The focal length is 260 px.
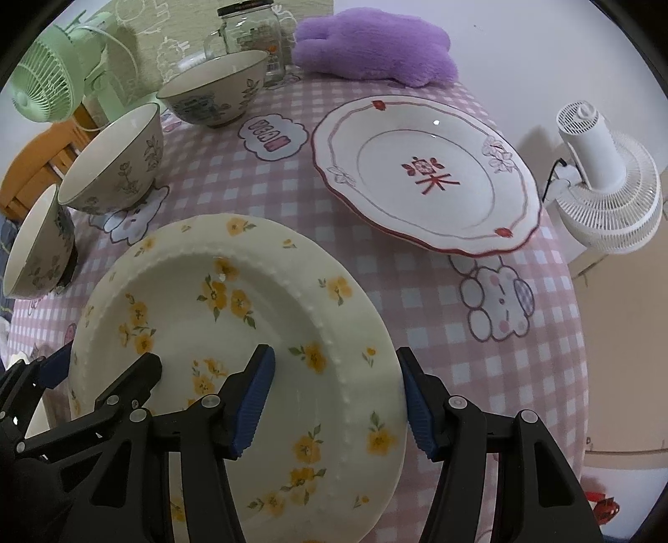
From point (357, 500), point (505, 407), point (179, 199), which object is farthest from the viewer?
point (179, 199)

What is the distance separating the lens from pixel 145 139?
13.6 centimetres

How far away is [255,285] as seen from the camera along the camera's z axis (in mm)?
122

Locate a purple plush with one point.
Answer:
[375,46]

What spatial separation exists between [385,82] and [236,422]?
1.270 feet

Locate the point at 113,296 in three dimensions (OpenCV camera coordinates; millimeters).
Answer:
(-134, 6, 116)

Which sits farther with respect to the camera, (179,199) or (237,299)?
(179,199)

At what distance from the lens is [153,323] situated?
129mm

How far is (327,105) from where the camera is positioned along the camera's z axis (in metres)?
0.233

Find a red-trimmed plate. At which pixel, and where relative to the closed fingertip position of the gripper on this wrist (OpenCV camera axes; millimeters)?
(426, 175), offset (73, -124, 50)

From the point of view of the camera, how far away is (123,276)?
11.9cm

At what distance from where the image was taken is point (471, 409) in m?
0.067

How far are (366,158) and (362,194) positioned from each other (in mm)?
65

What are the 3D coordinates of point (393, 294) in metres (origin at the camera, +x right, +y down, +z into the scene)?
(0.036, 0.005, 0.148)

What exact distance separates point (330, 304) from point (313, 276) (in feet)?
0.049

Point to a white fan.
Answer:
(606, 179)

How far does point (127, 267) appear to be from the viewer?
0.121m

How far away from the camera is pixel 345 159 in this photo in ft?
0.555

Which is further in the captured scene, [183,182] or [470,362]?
[183,182]

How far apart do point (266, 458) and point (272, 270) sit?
9.3cm
